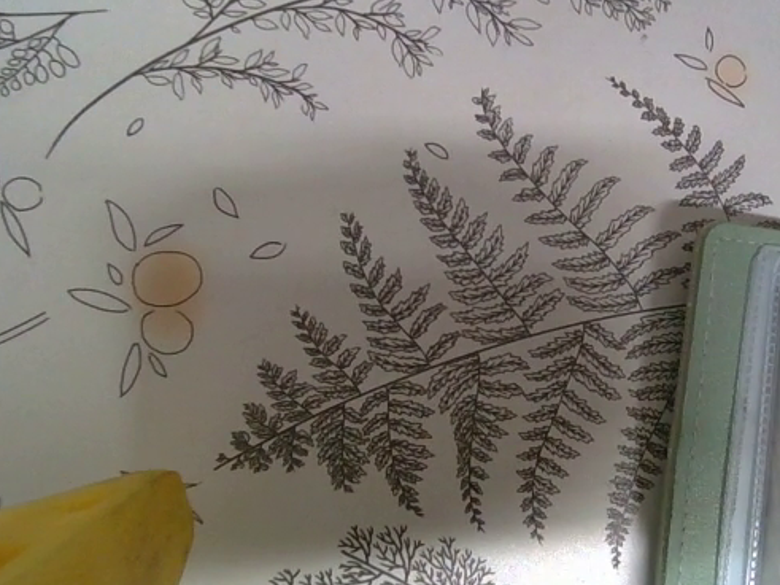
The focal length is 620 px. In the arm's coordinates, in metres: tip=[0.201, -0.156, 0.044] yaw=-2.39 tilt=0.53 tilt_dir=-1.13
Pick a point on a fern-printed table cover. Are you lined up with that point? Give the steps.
Fern-printed table cover: pixel (348, 172)
Going straight down, the gripper lands at: (465, 445)
Gap right in the image ≈ -0.022 m
Gap up in the image ≈ 0.055 m
Image right, in the arm's axes = (cos(yaw), sin(yaw)) = (cos(-2.39), sin(-2.39)) = (-0.731, -0.683)
Image up, in the arm's axes = (-sin(yaw), cos(yaw)) = (0.683, -0.731)
Move = gap right · image right + gap up · image up = -0.022 · (-0.731, -0.683) + 0.055 · (0.683, -0.731) = (0.054, -0.025) m
New position = tip + move = (0.201, -0.156) + (0.054, -0.025) = (0.255, -0.181) m
Length of the move = √(0.054² + (-0.025)²) = 0.060 m
Lined up (within 0.02 m)? 0.060 ≥ 0.02, so no
